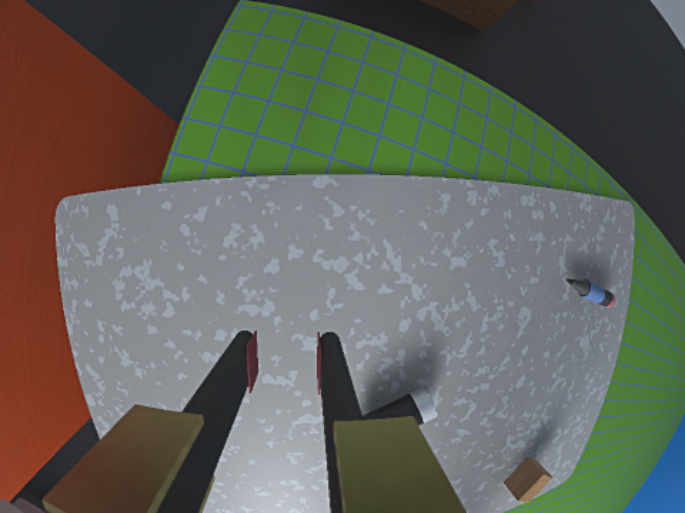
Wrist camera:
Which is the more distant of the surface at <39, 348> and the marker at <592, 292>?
surface at <39, 348>
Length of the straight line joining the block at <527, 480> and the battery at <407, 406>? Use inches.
8.5
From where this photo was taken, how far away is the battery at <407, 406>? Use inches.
7.6
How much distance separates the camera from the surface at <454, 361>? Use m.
0.216
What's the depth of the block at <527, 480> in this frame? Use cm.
22.6
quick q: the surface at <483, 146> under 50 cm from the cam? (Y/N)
Y.
